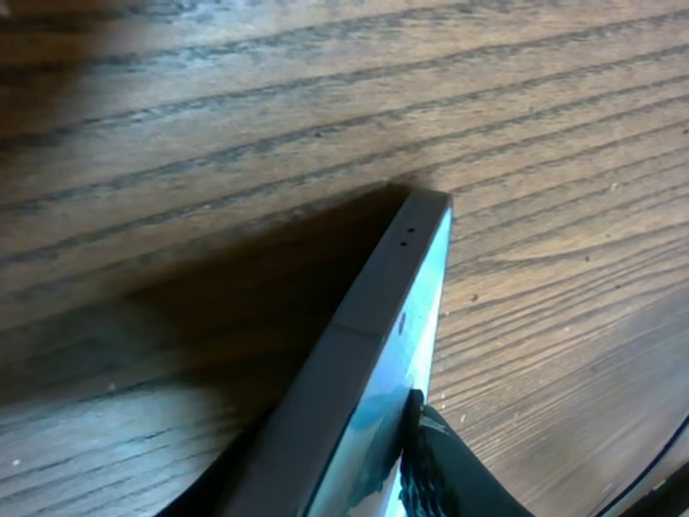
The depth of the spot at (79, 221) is 6.6cm.
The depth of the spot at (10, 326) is 6.9cm.
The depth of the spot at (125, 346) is 8.0cm.
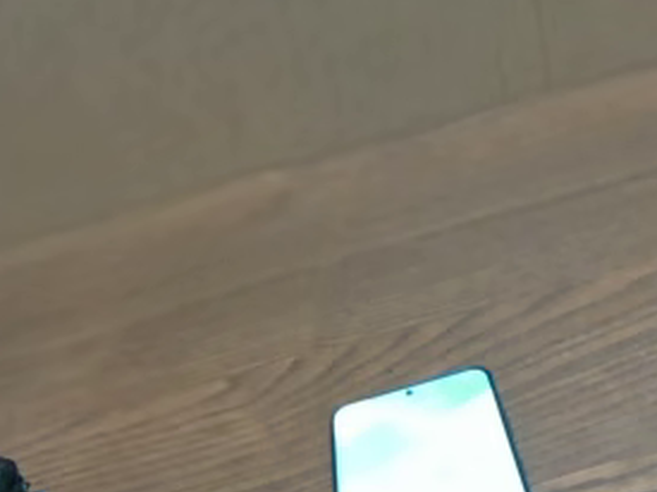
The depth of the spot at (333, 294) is 45.5cm.
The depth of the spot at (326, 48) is 59.4cm.
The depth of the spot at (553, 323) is 37.2cm.
